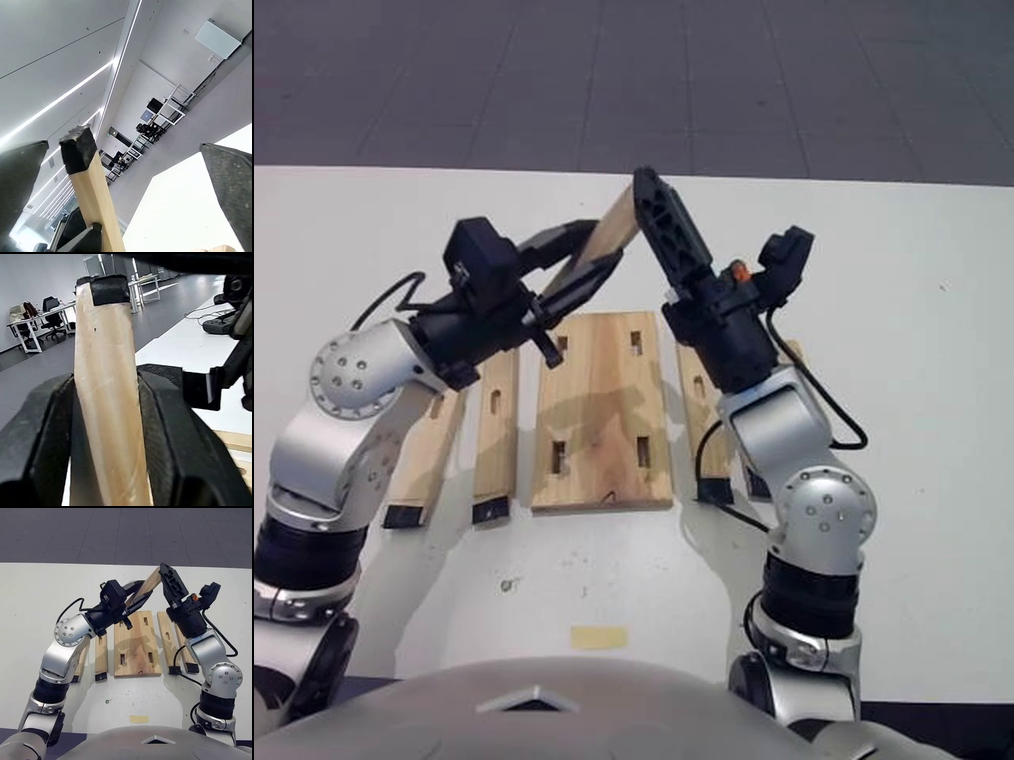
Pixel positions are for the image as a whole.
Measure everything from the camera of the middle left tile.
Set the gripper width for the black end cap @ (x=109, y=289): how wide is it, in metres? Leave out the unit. 0.017
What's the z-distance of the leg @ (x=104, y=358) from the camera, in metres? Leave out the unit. 0.095
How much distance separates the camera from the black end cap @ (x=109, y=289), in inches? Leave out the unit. 4.0
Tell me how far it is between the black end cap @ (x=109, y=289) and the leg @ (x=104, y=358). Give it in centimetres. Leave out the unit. 3.2
